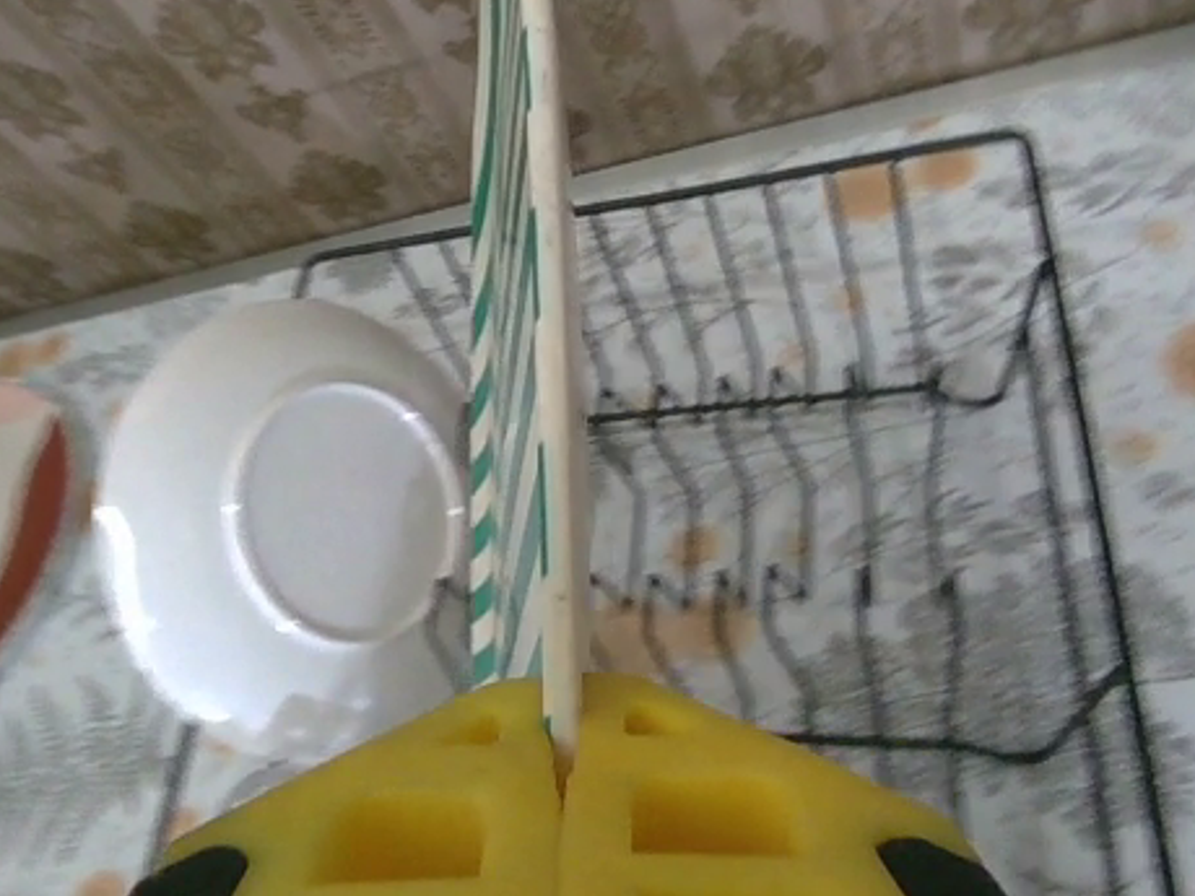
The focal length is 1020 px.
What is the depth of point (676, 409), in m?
0.511
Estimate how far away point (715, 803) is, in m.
0.072
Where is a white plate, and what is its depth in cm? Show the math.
Location: (281, 515)
Opposite edges: (280, 302), (280, 751)
Size in the image = 751 - 302 = 449 px
True size ~ 18.3 cm
Depth = focal length * true size / size in the image = 1020 * 18.3 / 449 = 41.6 cm
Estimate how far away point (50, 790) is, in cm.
53.7
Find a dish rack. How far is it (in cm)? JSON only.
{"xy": [858, 554], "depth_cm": 44.2}
